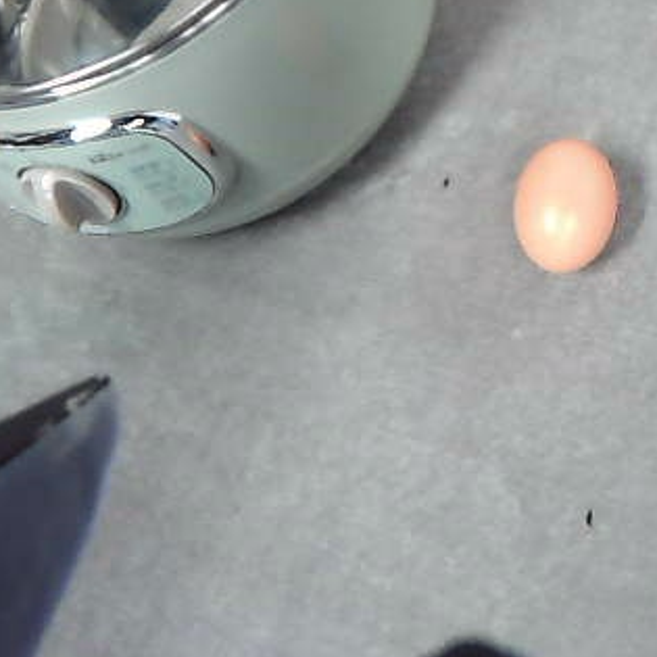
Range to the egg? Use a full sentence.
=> The range from the camera to the egg is 376 mm.
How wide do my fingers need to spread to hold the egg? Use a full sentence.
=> The real width of the egg is roughly 42 mm.
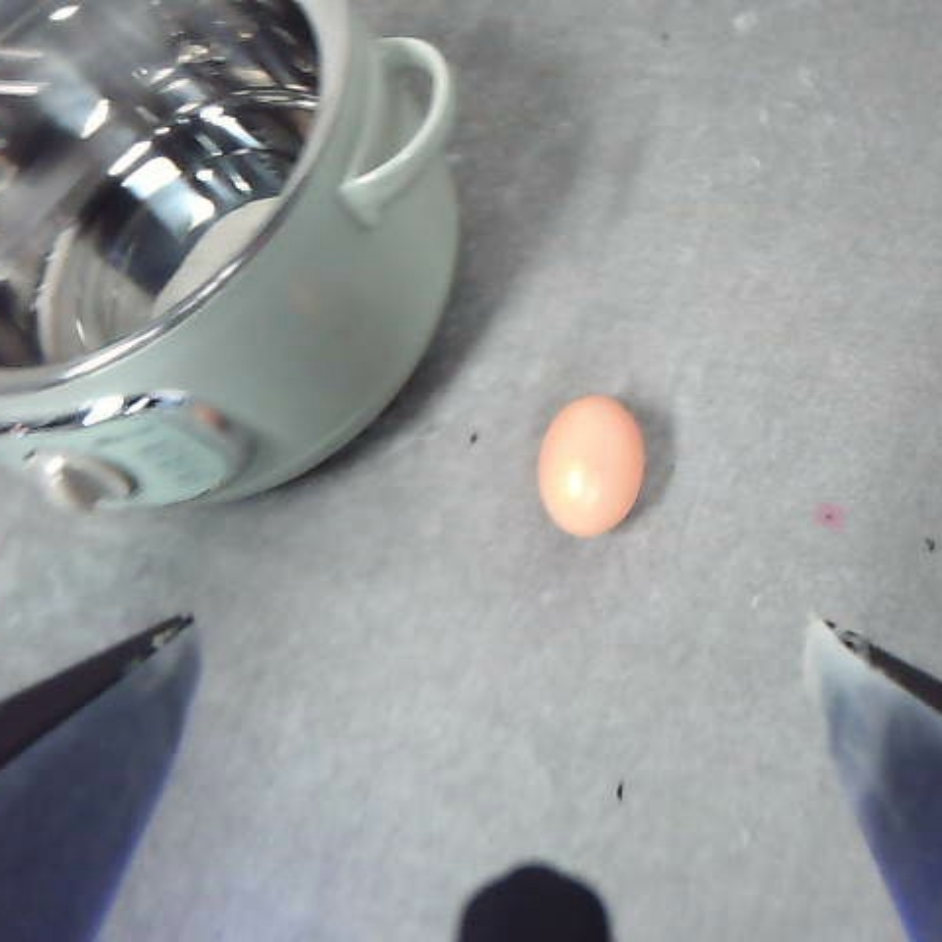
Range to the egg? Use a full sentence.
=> The range from the camera to the egg is 344 mm.
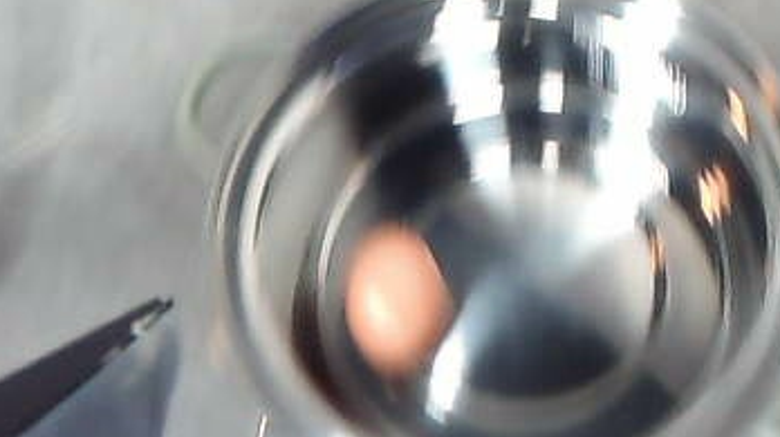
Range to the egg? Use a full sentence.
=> The range from the camera to the egg is 440 mm.
